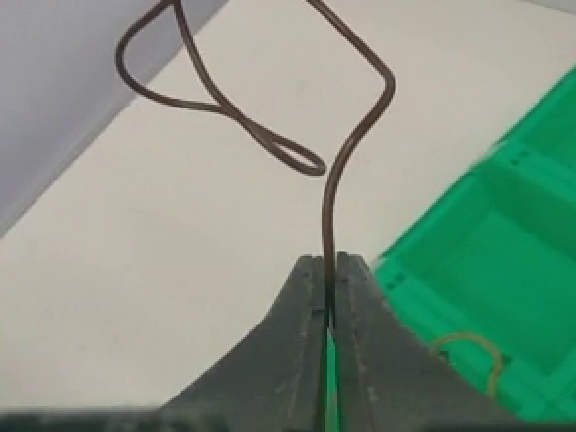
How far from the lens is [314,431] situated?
0.07 m

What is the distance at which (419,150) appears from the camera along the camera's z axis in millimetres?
643

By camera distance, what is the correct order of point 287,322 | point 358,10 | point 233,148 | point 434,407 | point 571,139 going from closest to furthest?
point 434,407
point 287,322
point 571,139
point 233,148
point 358,10

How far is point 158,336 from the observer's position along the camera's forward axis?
630mm

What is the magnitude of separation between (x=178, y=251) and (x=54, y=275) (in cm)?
12.3

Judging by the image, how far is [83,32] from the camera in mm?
825

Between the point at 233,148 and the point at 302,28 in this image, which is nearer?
the point at 233,148

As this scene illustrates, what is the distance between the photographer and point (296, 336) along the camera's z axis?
0.334 ft

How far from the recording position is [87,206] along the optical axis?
0.74 m

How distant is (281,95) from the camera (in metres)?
0.74

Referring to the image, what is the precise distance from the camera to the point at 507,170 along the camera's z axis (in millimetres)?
514

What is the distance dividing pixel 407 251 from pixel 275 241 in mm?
136

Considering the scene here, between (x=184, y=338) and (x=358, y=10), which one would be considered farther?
(x=358, y=10)

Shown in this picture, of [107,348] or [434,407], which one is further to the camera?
[107,348]

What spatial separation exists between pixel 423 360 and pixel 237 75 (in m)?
0.70

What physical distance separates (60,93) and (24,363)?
1.013ft

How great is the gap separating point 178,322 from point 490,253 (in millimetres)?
253

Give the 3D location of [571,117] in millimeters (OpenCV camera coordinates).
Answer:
(222, -77, 586)

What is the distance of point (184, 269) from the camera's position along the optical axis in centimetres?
66.0

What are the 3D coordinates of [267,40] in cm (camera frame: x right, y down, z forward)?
(-2.1, -18.2, 79.2)

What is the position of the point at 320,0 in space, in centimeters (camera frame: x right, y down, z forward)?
(3.4, -22.3, 78.6)

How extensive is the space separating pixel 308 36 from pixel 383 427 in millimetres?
731

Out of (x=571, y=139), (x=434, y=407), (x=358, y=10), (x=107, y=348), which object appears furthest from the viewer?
(x=358, y=10)
